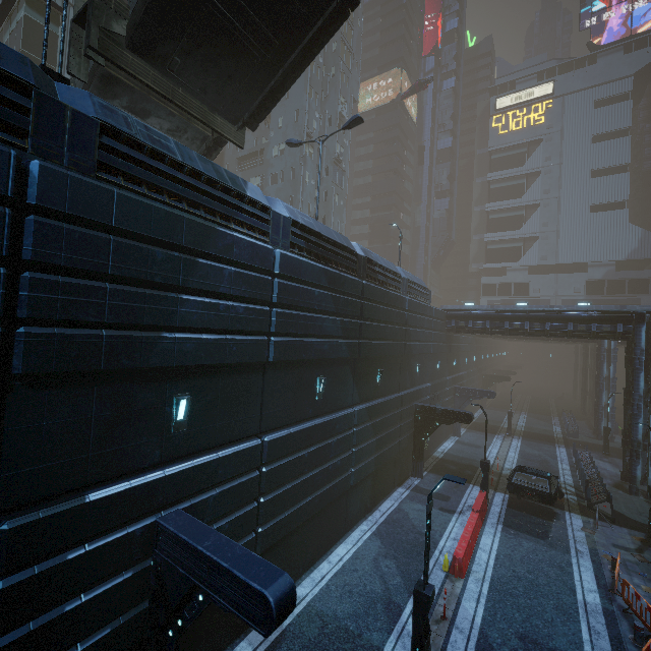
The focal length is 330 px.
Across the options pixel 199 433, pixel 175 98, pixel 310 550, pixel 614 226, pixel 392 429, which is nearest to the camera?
pixel 199 433

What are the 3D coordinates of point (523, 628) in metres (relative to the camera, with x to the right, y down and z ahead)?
(6.54, 10.00, 10.76)

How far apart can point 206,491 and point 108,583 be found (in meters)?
2.49

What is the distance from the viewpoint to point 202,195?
880cm

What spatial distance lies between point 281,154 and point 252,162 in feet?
13.9

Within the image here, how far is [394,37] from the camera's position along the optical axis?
58438 mm

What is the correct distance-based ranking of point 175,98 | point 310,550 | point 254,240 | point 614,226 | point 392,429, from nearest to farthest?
1. point 254,240
2. point 175,98
3. point 310,550
4. point 392,429
5. point 614,226

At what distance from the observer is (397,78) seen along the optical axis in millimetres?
58375

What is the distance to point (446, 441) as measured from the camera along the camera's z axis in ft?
99.1

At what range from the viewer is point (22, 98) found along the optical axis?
18.4 ft

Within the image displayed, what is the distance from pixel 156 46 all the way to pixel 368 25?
72097mm

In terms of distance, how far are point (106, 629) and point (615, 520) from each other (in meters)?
23.9

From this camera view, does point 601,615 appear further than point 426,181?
No

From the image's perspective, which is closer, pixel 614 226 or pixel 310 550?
pixel 310 550

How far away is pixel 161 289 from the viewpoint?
7453 millimetres

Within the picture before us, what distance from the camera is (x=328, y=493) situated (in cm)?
1334

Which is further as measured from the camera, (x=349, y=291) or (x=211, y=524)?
(x=349, y=291)

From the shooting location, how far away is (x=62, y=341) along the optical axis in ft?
19.0

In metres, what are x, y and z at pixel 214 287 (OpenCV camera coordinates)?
(-2.87, -0.98, 8.39)

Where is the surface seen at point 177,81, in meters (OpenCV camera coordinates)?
(-4.96, -8.16, 10.90)

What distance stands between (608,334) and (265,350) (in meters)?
24.8

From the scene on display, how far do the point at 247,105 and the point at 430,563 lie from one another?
19875mm

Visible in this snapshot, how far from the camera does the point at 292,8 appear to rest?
10383mm
